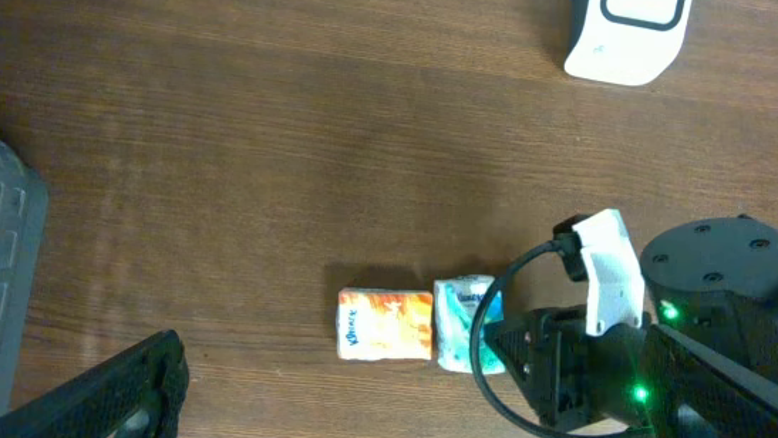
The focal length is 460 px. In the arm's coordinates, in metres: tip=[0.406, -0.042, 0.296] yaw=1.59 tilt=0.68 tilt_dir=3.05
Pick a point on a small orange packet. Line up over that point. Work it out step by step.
Small orange packet: pixel (381, 316)
Spot straight below the gripper: (383, 310)
Gap right in the picture ≈ -0.001 m
Gap up in the picture ≈ -0.005 m
Picture right, in the arm's axes = (cos(yaw), sin(yaw)) = (cos(1.59), sin(1.59)) = (-0.019, 1.000)
Picture up, in the arm's axes = (-sin(yaw), cos(yaw)) = (-1.000, -0.019)
Move = gap right × picture right + gap up × picture up = -0.001 × (-0.019, 1.000) + (-0.005) × (-1.000, -0.019) = (0.005, -0.001) m
Goal = tip + move = (0.406, -0.042) + (0.005, -0.001) = (0.411, -0.043) m
Distance to move = √(0.005² + (-0.001)²) = 0.005 m
Lined up before the move (within 0.02 m)? 0.005 < 0.02, so yes
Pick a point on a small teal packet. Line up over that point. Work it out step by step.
Small teal packet: pixel (461, 290)
Spot straight below the gripper: (383, 310)
Gap right in the picture ≈ 0.062 m
Gap up in the picture ≈ 0.016 m
Picture right, in the arm's axes = (cos(yaw), sin(yaw)) = (cos(1.59), sin(1.59)) = (-0.019, 1.000)
Picture up, in the arm's axes = (-sin(yaw), cos(yaw)) = (-1.000, -0.019)
Move = gap right × picture right + gap up × picture up = 0.062 × (-0.019, 1.000) + 0.016 × (-1.000, -0.019) = (-0.017, 0.062) m
Goal = tip + move = (0.406, -0.042) + (-0.017, 0.062) = (0.389, 0.020) m
Distance to move = √((-0.017)² + 0.062²) = 0.064 m
Lined up before the move (within 0.02 m)? 0.064 ≥ 0.02, so no
